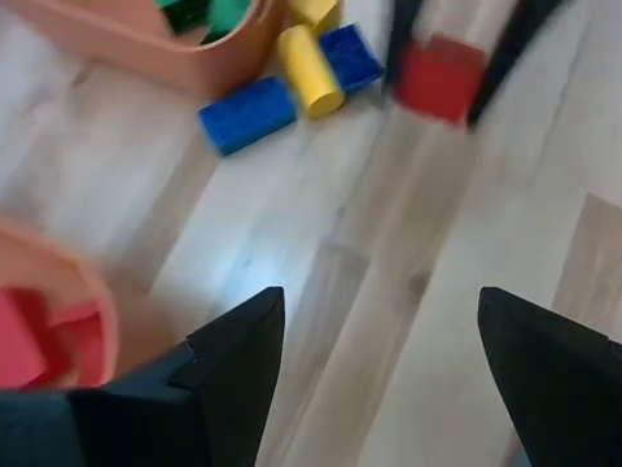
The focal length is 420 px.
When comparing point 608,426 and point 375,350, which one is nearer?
point 608,426

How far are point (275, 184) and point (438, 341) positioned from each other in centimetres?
16.1

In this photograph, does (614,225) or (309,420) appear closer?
(309,420)

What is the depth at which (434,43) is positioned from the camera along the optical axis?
0.173 meters

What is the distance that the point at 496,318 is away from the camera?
0.093 metres

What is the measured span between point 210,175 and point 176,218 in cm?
3.9

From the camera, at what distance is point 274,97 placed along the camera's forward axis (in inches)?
11.99

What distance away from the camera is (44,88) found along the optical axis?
33.3 centimetres

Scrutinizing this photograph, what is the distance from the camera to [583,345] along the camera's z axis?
6.9 cm

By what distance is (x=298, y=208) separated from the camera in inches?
12.09

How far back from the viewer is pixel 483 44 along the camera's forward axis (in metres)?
0.334

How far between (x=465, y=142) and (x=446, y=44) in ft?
0.507

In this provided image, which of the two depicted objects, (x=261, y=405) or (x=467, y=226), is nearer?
(x=261, y=405)

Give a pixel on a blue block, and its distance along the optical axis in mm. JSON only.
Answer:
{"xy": [249, 116], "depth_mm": 303}

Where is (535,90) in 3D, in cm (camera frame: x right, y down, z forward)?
(18.1, -11.5, 32.4)

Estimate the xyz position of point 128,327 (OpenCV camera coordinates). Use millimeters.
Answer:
(-81, 42, 193)

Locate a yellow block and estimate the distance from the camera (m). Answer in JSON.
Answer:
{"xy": [311, 69], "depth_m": 0.300}

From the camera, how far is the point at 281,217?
1.003 ft

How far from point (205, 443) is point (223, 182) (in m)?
0.265
